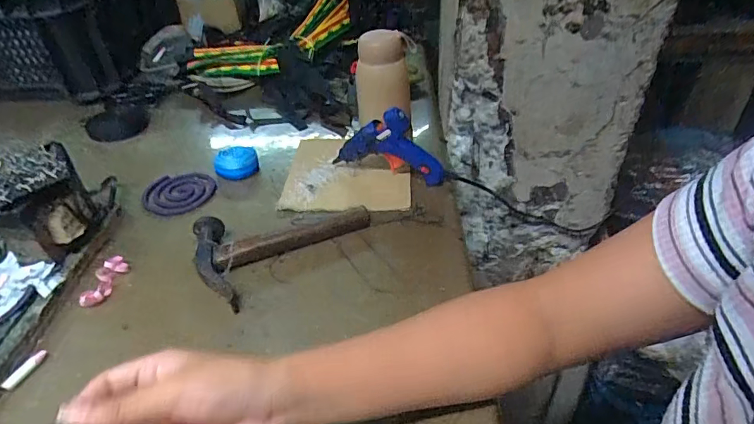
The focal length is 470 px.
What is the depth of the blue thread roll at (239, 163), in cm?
61.7
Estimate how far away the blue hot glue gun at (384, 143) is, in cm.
56.6
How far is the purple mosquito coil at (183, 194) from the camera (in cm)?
59.9
